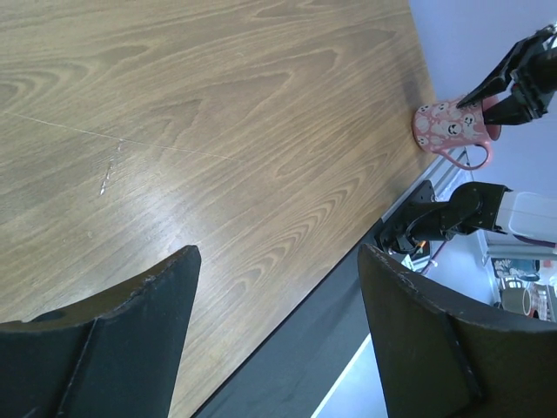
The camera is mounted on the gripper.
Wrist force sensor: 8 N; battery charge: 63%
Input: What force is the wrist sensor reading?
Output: The wrist force sensor reads 8 N.
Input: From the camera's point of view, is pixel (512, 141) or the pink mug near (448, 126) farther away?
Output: pixel (512, 141)
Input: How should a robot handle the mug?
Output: Grip gently and keep it upright.
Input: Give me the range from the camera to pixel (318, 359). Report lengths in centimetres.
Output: 41.7cm
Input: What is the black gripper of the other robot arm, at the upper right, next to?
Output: It is next to the pink patterned mug.
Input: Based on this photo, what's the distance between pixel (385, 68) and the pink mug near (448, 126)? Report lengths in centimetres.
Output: 14.3cm
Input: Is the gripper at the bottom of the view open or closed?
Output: The gripper is open, with a gap between its two dark fingers.
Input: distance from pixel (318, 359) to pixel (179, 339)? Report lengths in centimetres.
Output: 33.5cm
